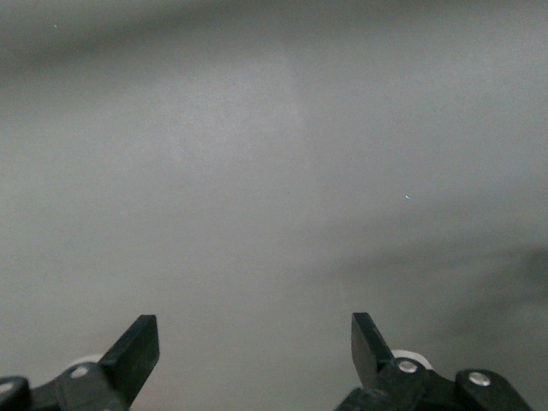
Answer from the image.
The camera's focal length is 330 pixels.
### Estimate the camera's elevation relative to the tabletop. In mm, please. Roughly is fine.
It's 541 mm up.

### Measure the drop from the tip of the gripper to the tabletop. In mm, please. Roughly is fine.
I'd estimate 390 mm.

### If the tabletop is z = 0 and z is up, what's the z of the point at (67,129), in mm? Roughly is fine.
It's 0 mm up.

